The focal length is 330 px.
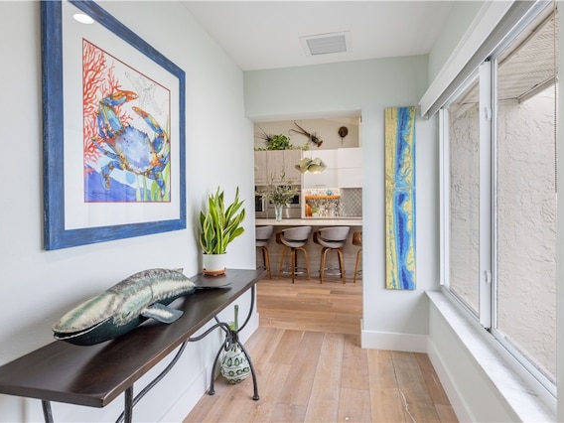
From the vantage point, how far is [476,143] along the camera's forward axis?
201 centimetres

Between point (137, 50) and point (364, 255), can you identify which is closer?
point (137, 50)

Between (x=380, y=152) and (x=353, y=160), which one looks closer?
(x=380, y=152)

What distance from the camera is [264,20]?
2237 mm

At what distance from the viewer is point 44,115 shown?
111 centimetres

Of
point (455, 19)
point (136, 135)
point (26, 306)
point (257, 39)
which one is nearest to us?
point (26, 306)

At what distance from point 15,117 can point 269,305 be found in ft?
11.2

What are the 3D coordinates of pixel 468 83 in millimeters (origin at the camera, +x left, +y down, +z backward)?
(-1142, -782, -2025)

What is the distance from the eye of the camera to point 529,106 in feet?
4.70

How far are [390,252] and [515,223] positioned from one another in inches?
52.5

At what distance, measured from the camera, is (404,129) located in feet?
9.11

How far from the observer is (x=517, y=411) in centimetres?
118

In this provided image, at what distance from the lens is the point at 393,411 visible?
2006 mm

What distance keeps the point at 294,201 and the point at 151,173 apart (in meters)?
5.18

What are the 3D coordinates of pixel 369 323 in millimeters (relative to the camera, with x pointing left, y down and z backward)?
(-777, 988, -2920)

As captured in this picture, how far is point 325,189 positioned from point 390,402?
16.2ft

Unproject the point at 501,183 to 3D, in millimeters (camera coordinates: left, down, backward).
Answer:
(-1125, -144, -1688)

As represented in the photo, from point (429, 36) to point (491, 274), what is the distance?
5.92 feet

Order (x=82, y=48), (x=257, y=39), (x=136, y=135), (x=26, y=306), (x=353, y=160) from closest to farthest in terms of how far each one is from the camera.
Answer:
(x=26, y=306) < (x=82, y=48) < (x=136, y=135) < (x=257, y=39) < (x=353, y=160)

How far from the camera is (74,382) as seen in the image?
0.88m

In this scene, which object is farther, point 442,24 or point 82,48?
point 442,24

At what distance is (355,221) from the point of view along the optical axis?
5.49 metres

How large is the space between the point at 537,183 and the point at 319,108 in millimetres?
1955
